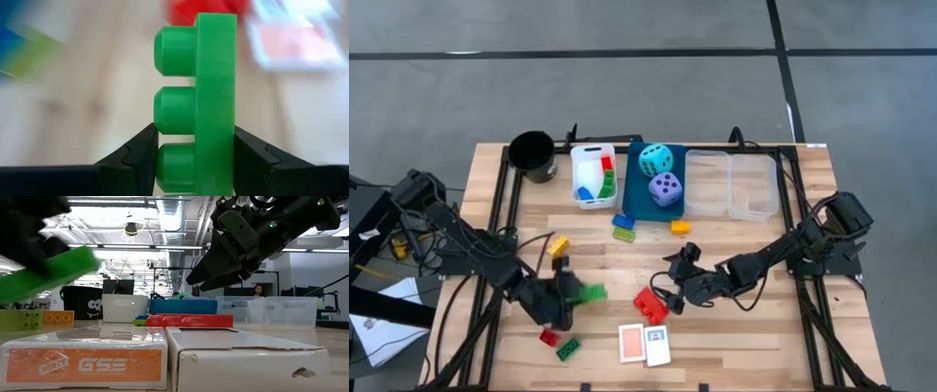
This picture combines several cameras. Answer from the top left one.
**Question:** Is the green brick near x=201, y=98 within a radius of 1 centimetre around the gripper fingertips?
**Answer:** No.

